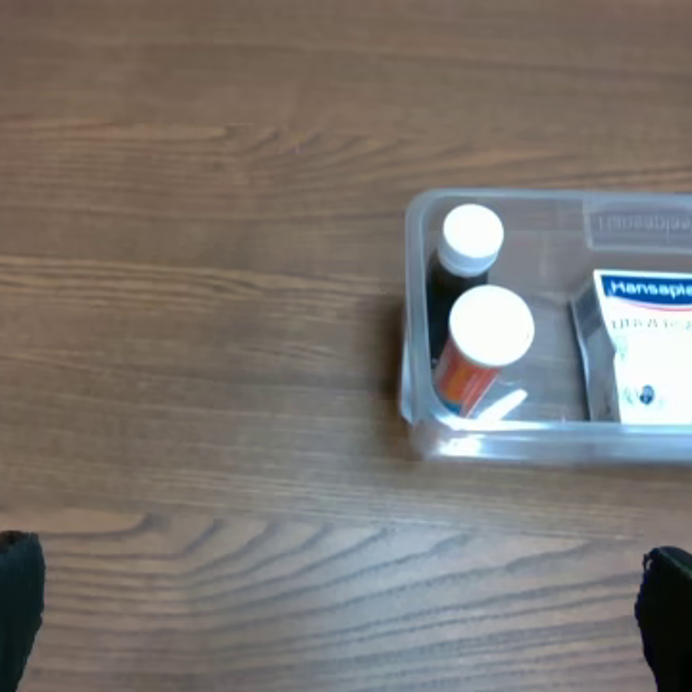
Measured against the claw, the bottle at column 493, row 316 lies right.
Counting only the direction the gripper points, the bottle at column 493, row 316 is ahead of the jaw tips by 0.163 m.
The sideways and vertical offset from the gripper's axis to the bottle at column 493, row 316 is 0.063 m right and 0.028 m down.
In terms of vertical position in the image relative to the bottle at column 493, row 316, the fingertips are further down.
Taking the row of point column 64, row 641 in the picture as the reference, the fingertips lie above it.
